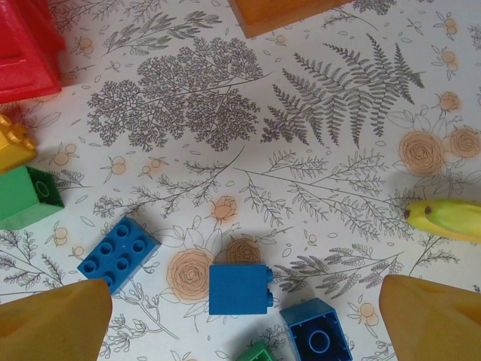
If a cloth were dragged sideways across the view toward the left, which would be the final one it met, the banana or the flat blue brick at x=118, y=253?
the flat blue brick
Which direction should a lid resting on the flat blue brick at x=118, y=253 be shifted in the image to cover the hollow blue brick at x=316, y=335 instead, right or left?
right
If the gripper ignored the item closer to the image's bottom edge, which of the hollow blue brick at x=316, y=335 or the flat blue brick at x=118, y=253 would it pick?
the flat blue brick
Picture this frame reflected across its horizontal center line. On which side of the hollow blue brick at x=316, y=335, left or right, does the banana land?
right
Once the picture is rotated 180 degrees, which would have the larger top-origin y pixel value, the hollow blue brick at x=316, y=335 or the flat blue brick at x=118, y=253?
the flat blue brick
